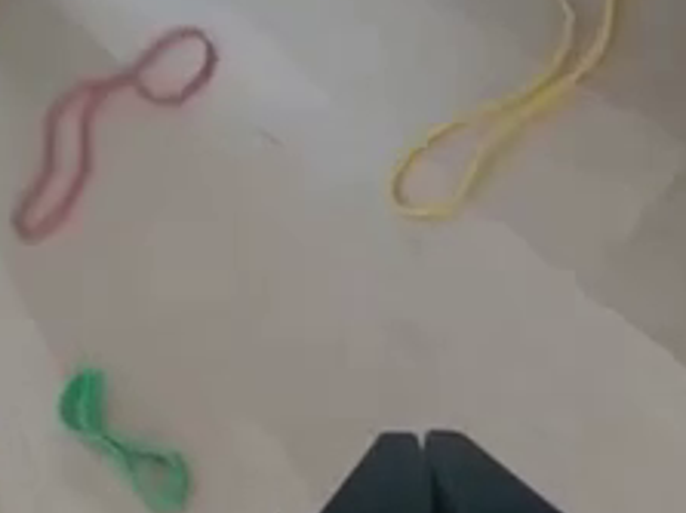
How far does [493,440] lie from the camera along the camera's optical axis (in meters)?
0.259

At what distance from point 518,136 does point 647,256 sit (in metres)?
0.063

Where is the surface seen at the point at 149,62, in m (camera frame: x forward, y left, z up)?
(0.441, 0.085, 0.084)

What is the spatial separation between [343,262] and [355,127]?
0.055 meters

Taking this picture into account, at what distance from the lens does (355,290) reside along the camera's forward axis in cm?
31.1

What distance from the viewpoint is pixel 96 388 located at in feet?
1.148

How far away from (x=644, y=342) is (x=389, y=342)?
0.075 m

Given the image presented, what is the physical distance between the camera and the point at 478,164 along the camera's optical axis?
310mm

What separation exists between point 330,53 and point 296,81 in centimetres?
1.6

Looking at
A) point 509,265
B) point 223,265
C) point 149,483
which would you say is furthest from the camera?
point 223,265

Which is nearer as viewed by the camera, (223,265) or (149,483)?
(149,483)

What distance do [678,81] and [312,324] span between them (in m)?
0.128

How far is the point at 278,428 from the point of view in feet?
0.979

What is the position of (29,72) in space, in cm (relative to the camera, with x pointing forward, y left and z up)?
(49.5, 15.4, 9.0)

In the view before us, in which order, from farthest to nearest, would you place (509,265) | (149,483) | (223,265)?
1. (223,265)
2. (149,483)
3. (509,265)

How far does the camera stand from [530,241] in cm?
28.6

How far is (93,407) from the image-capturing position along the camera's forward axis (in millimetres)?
346

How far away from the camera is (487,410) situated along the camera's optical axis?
26.5 cm

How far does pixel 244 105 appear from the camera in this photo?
38.9cm

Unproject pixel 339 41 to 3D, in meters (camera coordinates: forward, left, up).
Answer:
(0.377, 0.002, 0.079)

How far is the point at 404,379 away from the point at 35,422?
0.153 metres
